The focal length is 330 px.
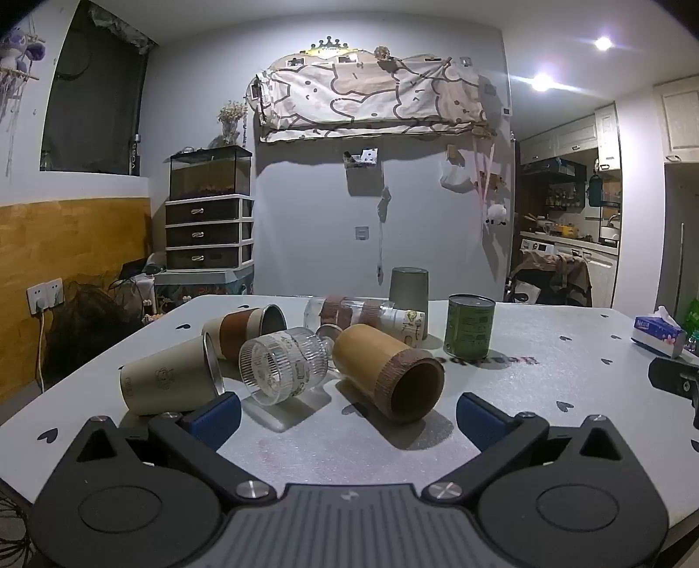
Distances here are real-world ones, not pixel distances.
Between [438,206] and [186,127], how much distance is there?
1.223m

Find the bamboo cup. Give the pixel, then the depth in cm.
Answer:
[389, 374], 30.1 cm

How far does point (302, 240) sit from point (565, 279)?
1233 millimetres

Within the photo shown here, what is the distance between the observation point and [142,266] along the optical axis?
1.262 metres

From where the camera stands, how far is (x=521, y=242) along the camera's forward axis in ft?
10.129

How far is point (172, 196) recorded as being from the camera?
1.144 metres

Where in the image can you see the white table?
(546, 372)

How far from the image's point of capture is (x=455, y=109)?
3.653 feet

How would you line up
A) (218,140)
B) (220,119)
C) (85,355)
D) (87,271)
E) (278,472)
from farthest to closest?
(218,140) > (220,119) > (87,271) > (85,355) > (278,472)

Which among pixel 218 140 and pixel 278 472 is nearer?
pixel 278 472

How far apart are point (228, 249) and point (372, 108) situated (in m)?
0.818

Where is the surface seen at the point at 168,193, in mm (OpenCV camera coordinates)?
(-854, -594, 1300)

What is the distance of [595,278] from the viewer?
1882mm

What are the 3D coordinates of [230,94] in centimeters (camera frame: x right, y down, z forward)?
(-53.5, -102.2, 115.9)

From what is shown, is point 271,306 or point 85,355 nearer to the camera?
point 271,306

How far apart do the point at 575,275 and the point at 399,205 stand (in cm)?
91.3

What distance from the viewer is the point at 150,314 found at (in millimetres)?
1078

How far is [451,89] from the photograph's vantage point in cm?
108.7

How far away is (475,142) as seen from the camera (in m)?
1.172
